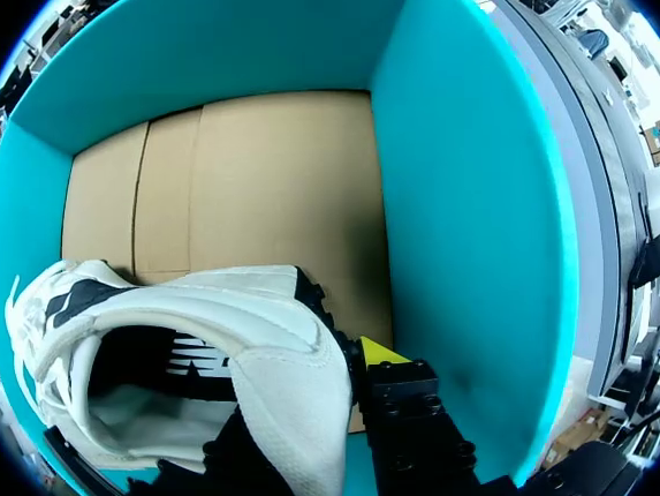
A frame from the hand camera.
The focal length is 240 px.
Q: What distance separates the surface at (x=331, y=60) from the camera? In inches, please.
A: Roughly 5 in
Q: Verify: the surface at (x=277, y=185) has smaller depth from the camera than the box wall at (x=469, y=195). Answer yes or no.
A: No
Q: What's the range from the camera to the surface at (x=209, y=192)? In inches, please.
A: Roughly 6 in
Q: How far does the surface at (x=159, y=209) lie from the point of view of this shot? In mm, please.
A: Roughly 159 mm
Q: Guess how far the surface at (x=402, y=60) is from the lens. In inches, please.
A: Roughly 4 in
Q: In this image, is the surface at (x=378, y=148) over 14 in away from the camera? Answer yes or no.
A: No
